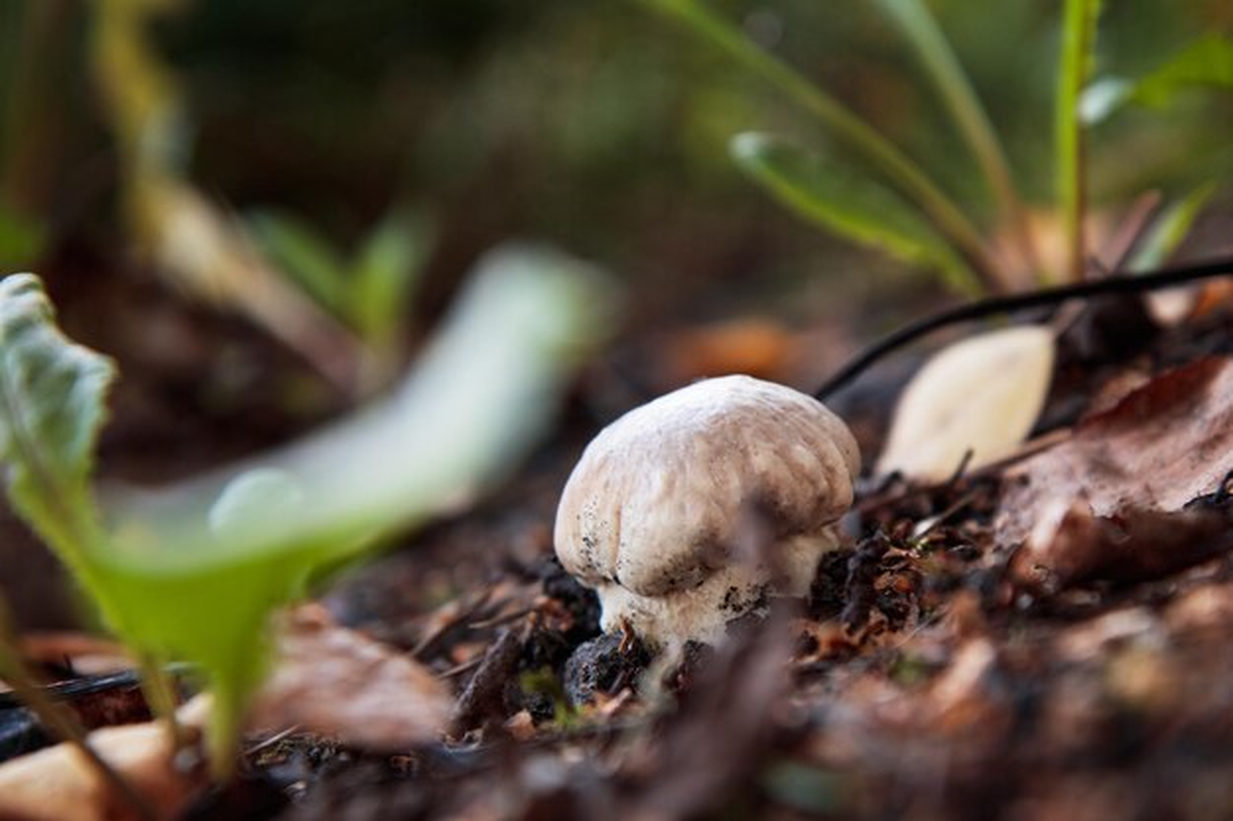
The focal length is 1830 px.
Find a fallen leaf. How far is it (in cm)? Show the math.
Pixel: (349, 688)
Edge pixels: (276, 664), (448, 719)
Size in the image = √((448 − 276)² + (719 − 664)²) = 181 px
Actual size ≈ 2.2 cm
Distance from the camera = focal length × actual size ÷ size in the image = 1830 × 2.2 ÷ 181 = 22.2 cm
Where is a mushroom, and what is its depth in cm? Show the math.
Pixel: (704, 503)
Edge pixels: (582, 581), (842, 424)
Size in the image = √((842 − 582)² + (581 − 424)²) = 304 px
Actual size ≈ 4.1 cm
Distance from the camera = focal length × actual size ÷ size in the image = 1830 × 4.1 ÷ 304 = 24.7 cm
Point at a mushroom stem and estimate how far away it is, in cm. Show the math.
Pixel: (717, 595)
Edge pixels: (605, 631), (838, 546)
Size in the image = √((838 − 605)² + (631 − 546)²) = 248 px
Actual size ≈ 3.4 cm
Distance from the camera = focal length × actual size ÷ size in the image = 1830 × 3.4 ÷ 248 = 25.1 cm
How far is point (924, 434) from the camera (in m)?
0.312
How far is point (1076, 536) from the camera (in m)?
0.223
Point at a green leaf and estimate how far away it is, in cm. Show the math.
Pixel: (353, 473)
Edge pixels: (132, 638), (605, 288)
Size in the image = √((605 − 132)² + (638 − 288)²) = 588 px
Actual size ≈ 6.4 cm
Distance from the camera = focal length × actual size ÷ size in the image = 1830 × 6.4 ÷ 588 = 19.9 cm
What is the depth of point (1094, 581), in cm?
22.3
